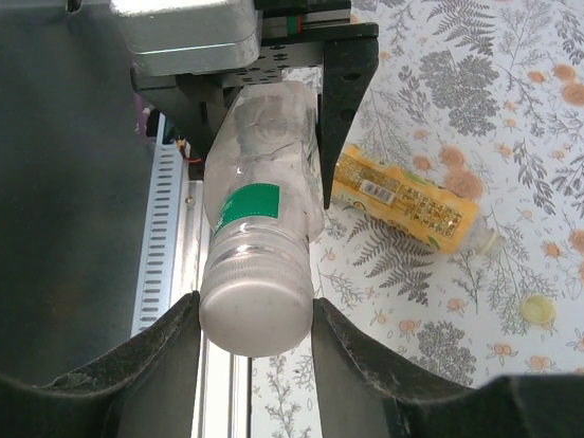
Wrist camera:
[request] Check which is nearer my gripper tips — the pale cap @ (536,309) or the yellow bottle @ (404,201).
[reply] Nearer: the yellow bottle
